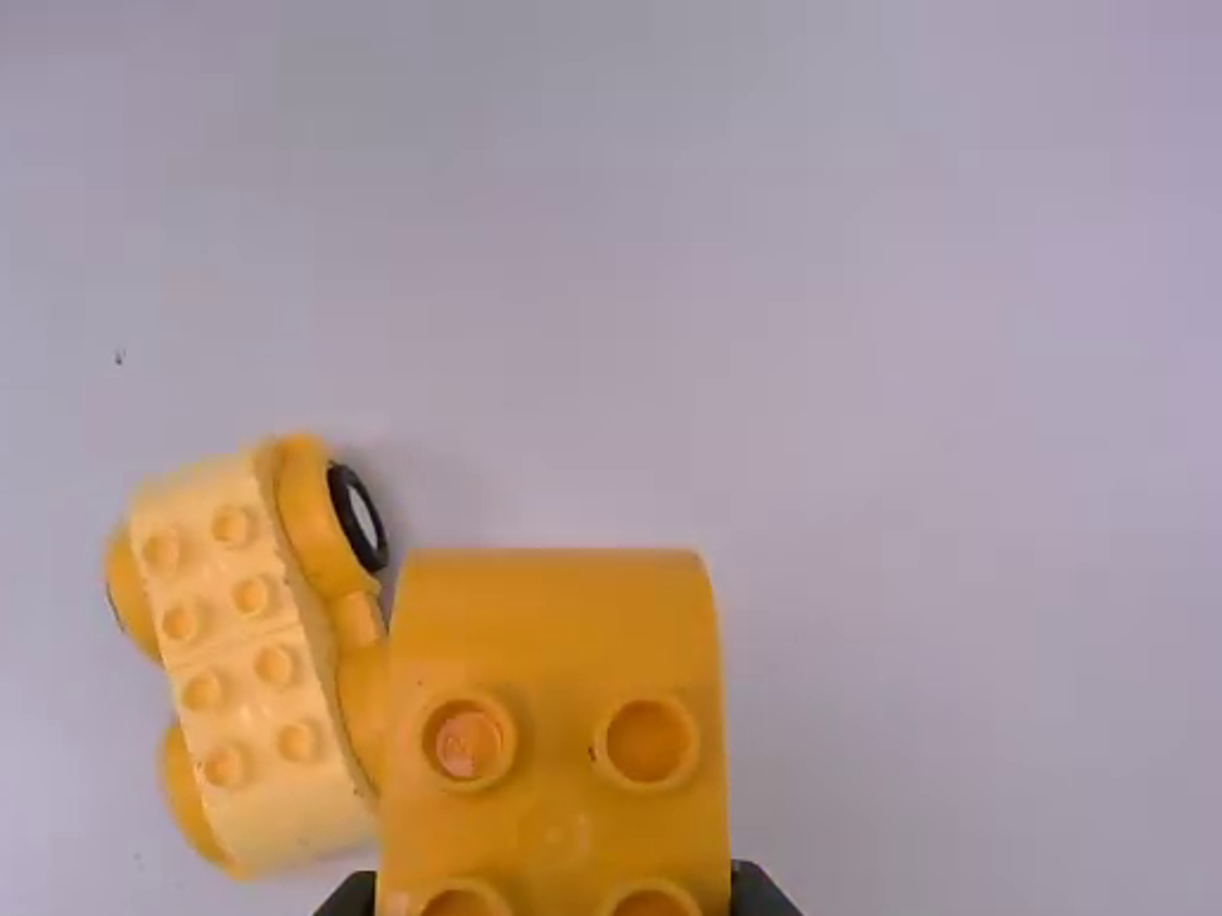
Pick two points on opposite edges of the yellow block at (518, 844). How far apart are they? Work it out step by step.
Real size ≈ 3.0 cm
Endpoints: (383, 844), (727, 844)
Apparent size = 727 − 383 = 344 px
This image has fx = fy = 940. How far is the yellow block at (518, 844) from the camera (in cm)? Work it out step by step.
Depth = focal length × real size ÷ apparent size = 940 × 3.0 ÷ 344 = 8.2 cm
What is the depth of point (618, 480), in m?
0.227
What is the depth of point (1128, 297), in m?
0.218
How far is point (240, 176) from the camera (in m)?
0.249
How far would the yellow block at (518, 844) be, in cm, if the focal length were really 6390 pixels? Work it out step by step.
Depth = focal length × real size ÷ apparent size = 6390 × 3.0 ÷ 344 = 55.7 cm
